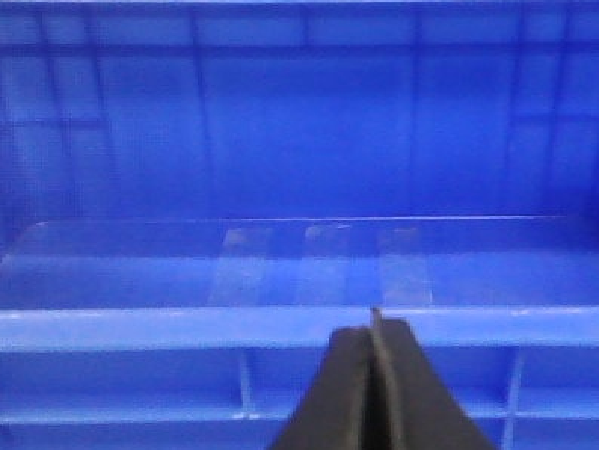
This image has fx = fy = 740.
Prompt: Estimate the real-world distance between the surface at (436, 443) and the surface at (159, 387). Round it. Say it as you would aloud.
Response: Thirteen centimetres

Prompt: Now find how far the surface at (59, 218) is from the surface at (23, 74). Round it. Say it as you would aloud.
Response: Ten centimetres

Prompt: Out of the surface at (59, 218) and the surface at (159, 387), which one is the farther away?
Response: The surface at (59, 218)

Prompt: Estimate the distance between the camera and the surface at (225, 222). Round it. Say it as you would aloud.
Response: Fifty-three centimetres

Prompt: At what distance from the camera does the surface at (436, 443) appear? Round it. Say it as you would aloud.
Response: Eight centimetres

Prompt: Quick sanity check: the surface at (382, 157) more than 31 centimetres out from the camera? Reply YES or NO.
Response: YES

